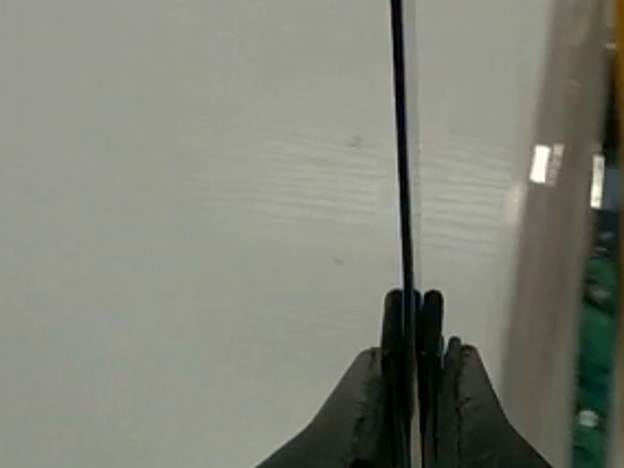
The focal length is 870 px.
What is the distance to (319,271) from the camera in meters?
0.369

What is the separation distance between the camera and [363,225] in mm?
357

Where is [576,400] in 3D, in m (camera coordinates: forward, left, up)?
(0.301, -0.095, -0.060)

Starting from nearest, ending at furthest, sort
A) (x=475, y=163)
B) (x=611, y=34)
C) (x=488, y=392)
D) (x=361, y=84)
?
(x=488, y=392), (x=611, y=34), (x=475, y=163), (x=361, y=84)

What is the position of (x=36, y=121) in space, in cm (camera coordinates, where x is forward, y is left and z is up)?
(45.4, 13.3, 5.5)

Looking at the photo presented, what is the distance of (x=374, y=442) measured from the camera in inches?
3.84

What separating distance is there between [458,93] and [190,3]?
0.452 ft

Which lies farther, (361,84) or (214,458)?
(214,458)

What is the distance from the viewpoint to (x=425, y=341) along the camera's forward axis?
13.8 centimetres

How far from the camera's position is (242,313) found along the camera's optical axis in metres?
0.391

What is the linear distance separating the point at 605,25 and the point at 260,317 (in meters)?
0.190

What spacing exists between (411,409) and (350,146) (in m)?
0.253

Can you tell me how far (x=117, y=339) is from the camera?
0.430m

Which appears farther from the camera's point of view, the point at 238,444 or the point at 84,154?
the point at 84,154

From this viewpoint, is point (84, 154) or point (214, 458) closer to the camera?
point (214, 458)

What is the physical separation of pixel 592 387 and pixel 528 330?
4.0 cm

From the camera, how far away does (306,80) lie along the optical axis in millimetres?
370

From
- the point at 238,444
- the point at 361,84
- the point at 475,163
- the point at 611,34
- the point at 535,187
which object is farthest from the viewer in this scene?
the point at 238,444

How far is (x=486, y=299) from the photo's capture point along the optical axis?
329mm

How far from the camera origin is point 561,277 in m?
0.298

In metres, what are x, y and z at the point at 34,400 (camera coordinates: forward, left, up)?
(0.460, 0.137, -0.084)

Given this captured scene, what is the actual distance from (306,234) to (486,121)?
9.2 centimetres

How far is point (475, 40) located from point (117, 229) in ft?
0.640
